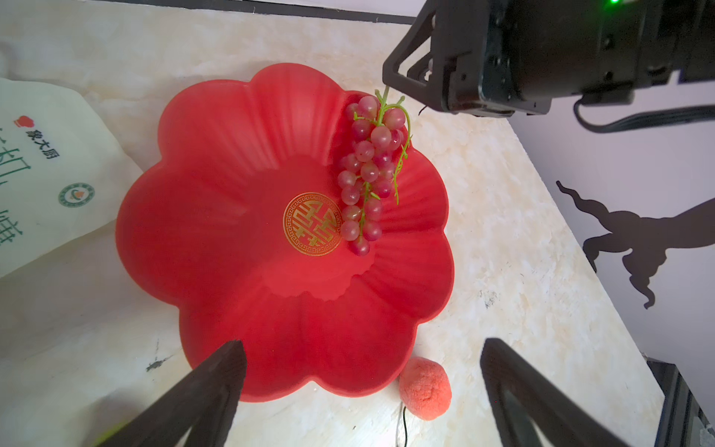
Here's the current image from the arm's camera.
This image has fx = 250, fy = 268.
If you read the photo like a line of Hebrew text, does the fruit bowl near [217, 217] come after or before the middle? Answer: after
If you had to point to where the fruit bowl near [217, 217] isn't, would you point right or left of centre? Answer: right
